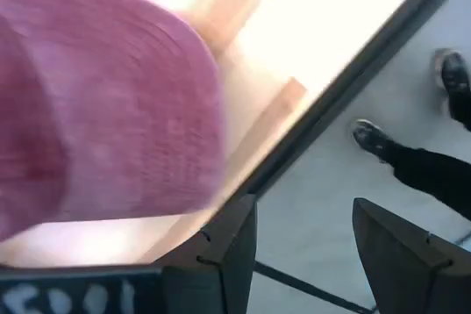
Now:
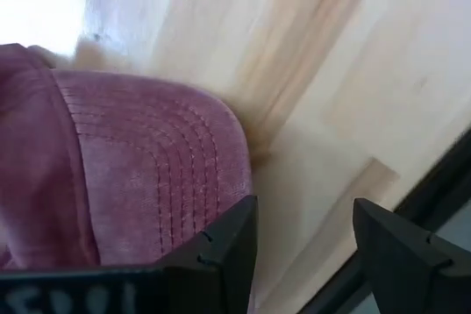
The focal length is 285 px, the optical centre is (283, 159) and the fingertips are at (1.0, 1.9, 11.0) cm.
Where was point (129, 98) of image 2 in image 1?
[85, 5]
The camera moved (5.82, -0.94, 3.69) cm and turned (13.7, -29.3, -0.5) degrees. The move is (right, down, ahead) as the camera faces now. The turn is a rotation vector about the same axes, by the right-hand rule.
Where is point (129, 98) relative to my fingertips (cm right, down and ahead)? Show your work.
In image 1: (85, 5)
Lens distortion: small
Corrected for the turn = (85, 5) rotated by (-13.7, 29.3, 0.5) degrees = (264, 102)
Parallax in x = 264 − 129 = 135 px
Pixels from centre = 264 − 283 = -19 px
Depth = (focal length × move right − pixels from centre × move ahead) ÷ parallax = (285 × 5.82 − (-19) × 3.69) ÷ 135 = (1658.7 − (-70.11)) ÷ 135 = 1728.81 ÷ 135 = 12.8 cm
Right of the camera = (x − centre x) × depth ÷ focal length = (129 − 283) × 12.8 ÷ 285 = -6.9 cm
Down from the camera = (y − centre y) × depth ÷ focal length = (98 − 159) × 12.8 ÷ 285 = -2.7 cm
From the fingertips = (right, down, depth) − fingertips = (-6.9, -2.7, 12.8) − (1.0, 1.9, 11.0) = (-7.9, -4.6, 1.8) cm
Between the fingers? no
